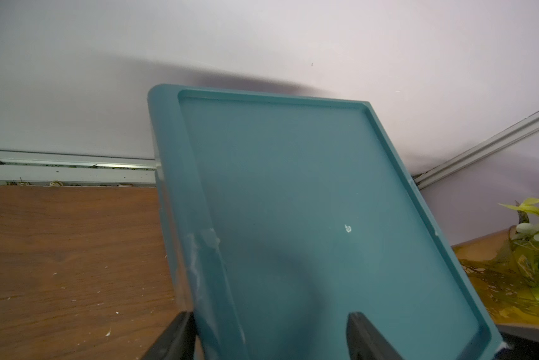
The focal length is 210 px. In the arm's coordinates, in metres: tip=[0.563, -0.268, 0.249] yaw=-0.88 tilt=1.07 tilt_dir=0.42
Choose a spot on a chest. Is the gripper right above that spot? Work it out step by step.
Chest: pixel (303, 186)
Spot straight below the gripper: (267, 310)
Error right in the image ≈ 0.021 m
Error up in the image ≈ 0.068 m
Image right, in the arm's axes = (cos(yaw), sin(yaw)) = (cos(-0.88), sin(-0.88)) = (0.637, -0.771)
Image up, in the arm's axes = (-sin(yaw), cos(yaw)) = (0.771, 0.637)
Move = error right × image right + error up × image up = 0.021 × (0.637, -0.771) + 0.068 × (0.771, 0.637) = (0.066, 0.027) m
Target = tip + move = (0.563, -0.268) + (0.066, 0.027) = (0.629, -0.241) m
Distance to move = √(0.066² + 0.027²) = 0.071 m
Lined up (within 0.02 m)? 0.071 ≥ 0.02, so no
